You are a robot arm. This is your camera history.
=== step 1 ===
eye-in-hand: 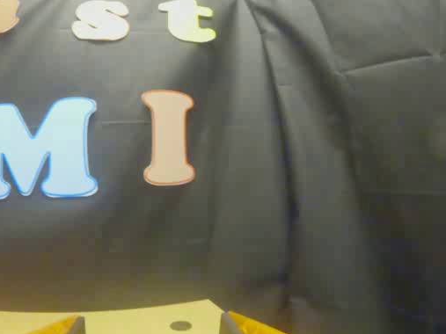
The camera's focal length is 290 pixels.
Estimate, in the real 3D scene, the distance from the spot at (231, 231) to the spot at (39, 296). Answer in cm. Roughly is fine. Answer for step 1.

58 centimeters.

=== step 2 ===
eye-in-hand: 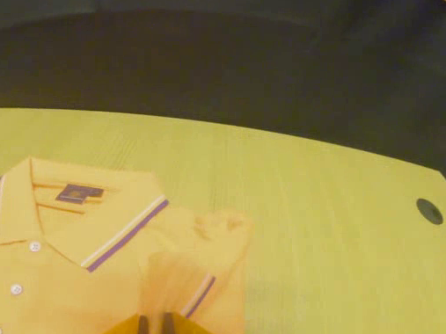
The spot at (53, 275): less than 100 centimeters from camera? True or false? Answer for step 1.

True.

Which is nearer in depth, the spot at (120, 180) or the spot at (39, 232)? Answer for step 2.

The spot at (39, 232).

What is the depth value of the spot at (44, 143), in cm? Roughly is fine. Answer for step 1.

63 centimeters.

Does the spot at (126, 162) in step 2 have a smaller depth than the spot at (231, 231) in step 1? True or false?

True.

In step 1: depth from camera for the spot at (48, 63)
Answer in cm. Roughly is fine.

68 centimeters.

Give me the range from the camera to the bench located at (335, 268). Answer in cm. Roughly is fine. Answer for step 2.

22 centimeters.

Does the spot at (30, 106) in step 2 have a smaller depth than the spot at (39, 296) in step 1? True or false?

True.

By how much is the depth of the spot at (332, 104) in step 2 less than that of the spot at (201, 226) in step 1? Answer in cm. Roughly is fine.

40 centimeters.

